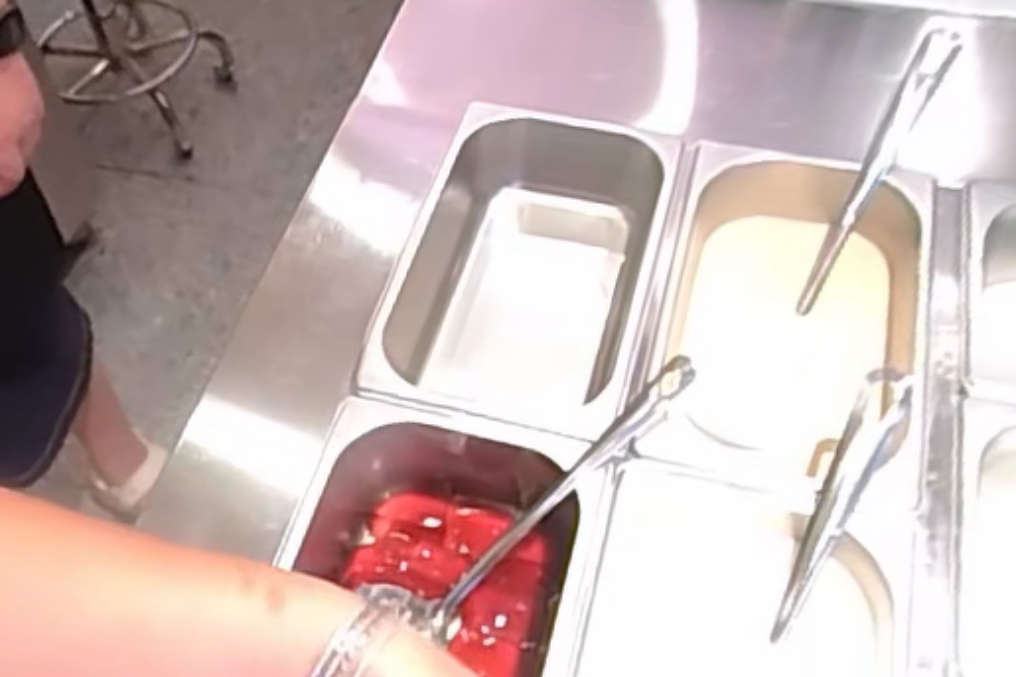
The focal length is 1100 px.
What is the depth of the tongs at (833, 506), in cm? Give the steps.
Edges: (895, 370), (779, 641)
True size ~ 15.5 cm
Apparent size = sqrt((895 - 779)**2 + (641 - 370)**2) = 295 px
Distance from the camera = focal length * true size / apparent size = 1100 * 15.5 / 295 = 57.8 cm
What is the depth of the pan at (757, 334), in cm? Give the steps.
Edges: (782, 158), (782, 481)
True size ~ 20.0 cm
Apparent size = 481 - 158 = 323 px
Distance from the camera = focal length * true size / apparent size = 1100 * 20.0 / 323 = 68.1 cm
